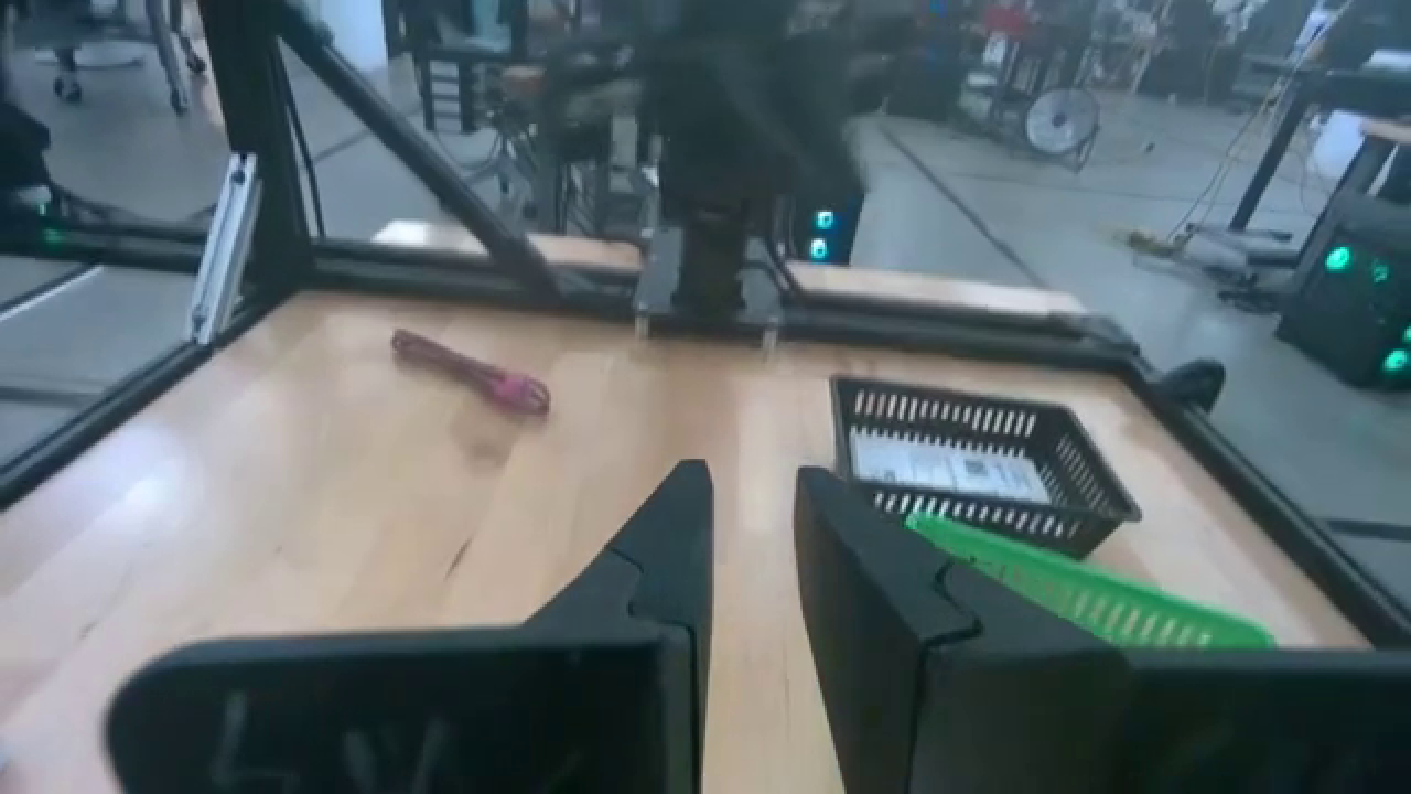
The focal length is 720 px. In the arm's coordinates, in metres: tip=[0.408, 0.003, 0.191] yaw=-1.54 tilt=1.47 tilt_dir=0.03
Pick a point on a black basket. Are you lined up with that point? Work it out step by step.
Black basket: pixel (1010, 428)
Going straight down, the gripper lands: below the image
Offset right in the image ≈ 0.198 m
Offset up in the image ≈ 0.306 m
Image right, in the arm's axes = (cos(yaw), sin(yaw)) = (cos(-1.54), sin(-1.54)) = (0.031, -1.000)
Image up, in the arm's axes = (-sin(yaw), cos(yaw)) = (1.000, 0.031)
Move = offset right × image right + offset up × image up = 0.198 × (0.031, -1.000) + 0.306 × (1.000, 0.031) = (0.312, -0.189) m
New position = tip + move = (0.408, 0.003) + (0.312, -0.189) = (0.720, -0.186) m
Length of the move = √(0.312² + (-0.189)²) = 0.365 m
Lined up (within 0.02 m)? 0.365 ≥ 0.02, so no
